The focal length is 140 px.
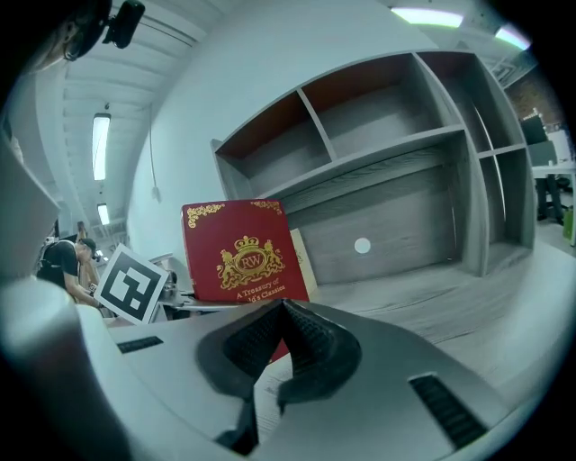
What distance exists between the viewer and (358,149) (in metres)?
0.327

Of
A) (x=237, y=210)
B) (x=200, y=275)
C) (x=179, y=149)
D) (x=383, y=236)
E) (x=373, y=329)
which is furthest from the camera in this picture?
(x=179, y=149)

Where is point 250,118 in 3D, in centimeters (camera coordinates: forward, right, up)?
(29.5, -10.0, 29.7)

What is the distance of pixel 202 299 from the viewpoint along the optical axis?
0.150 meters

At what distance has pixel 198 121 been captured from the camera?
55.3 centimetres

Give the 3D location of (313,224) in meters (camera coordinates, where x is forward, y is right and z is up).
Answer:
(0.433, 0.082, 0.017)

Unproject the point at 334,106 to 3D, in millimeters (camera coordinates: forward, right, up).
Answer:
(314, 139, 372)

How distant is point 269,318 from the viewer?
8.6cm

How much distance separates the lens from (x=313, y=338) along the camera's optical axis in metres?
0.069

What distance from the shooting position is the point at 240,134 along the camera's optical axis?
1.105 ft

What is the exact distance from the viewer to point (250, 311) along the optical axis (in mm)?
82

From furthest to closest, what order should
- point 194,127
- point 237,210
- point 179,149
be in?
point 179,149 → point 194,127 → point 237,210

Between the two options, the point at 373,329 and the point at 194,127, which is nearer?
the point at 373,329

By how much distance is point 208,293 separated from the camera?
0.512 feet

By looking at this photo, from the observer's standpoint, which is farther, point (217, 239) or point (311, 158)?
point (311, 158)

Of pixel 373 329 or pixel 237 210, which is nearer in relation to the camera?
pixel 373 329

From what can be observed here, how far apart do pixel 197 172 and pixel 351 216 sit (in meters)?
0.760

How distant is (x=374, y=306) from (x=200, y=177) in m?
0.882

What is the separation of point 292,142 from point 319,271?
0.443 m

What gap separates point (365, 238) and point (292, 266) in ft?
0.880

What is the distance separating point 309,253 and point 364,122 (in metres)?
0.444

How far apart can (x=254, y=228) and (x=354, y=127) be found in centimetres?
39.6

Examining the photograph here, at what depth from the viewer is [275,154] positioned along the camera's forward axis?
0.427m
